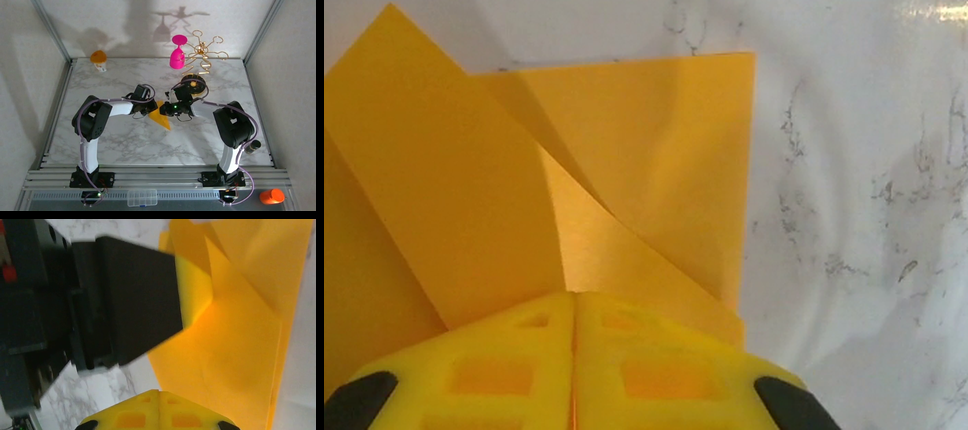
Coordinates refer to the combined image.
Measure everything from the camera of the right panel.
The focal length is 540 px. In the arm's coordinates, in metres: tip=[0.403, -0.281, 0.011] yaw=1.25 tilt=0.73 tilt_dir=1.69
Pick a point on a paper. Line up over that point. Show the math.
Paper: pixel (667, 155)
Spot straight below the gripper: (574, 320)
Error right in the picture: about 0.021 m
Error up in the picture: about 0.027 m
Picture right, in the arm's axes = (cos(yaw), sin(yaw)) = (cos(1.25), sin(1.25)) = (0.315, 0.949)
Picture up, in the arm's axes = (-sin(yaw), cos(yaw)) = (-0.949, 0.315)
Move = error right * picture right + error up * picture up = 0.021 * (0.315, 0.949) + 0.027 * (-0.949, 0.315) = (-0.019, 0.028) m
Target = tip + move = (0.403, -0.281) + (-0.019, 0.028) = (0.384, -0.253) m
Length of the move = sqrt((-0.019)^2 + 0.028^2) = 0.034 m
Lined up before moving (within 0.02 m)? 0.034 >= 0.02, so no
